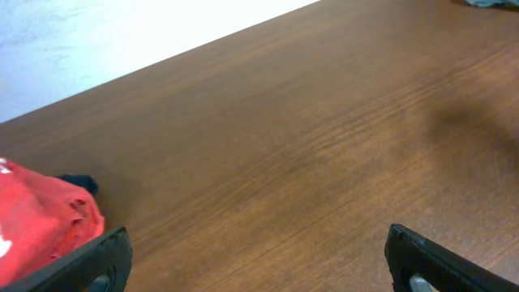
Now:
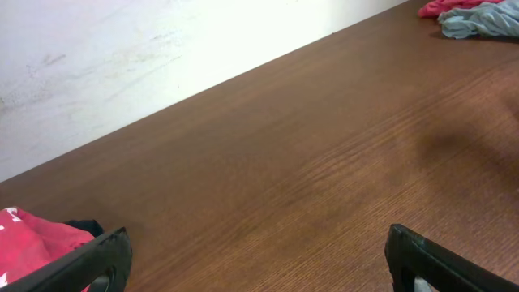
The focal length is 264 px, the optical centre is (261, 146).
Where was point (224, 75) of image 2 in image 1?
[225, 28]
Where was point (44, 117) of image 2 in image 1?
[28, 61]
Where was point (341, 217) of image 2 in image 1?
[345, 188]
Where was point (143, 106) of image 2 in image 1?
[138, 57]
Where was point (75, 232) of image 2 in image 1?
[69, 187]
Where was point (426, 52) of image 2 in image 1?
[444, 19]
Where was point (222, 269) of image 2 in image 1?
[222, 232]
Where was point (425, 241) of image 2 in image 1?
on the gripper
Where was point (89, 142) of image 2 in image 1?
[79, 92]
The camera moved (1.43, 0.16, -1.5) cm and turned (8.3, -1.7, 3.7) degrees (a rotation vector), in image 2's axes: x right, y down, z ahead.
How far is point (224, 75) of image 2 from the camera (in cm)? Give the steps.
Same point in image 1: (225, 28)
Lens distortion: small
Corrected for the turn = (225, 28) rotated by (-8.3, 1.7, -3.7) degrees = (229, 74)
Disparity in x = 229 - 224 = 5 px, too small to triangulate
Depth ≈ 64.6 cm
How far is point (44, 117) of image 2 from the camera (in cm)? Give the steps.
Same point in image 1: (28, 61)
Lens distortion: small
Corrected for the turn = (28, 61) rotated by (-8.3, 1.7, -3.7) degrees = (45, 117)
Disparity in x = 45 - 44 = 1 px, too small to triangulate
Depth ≈ 50.3 cm
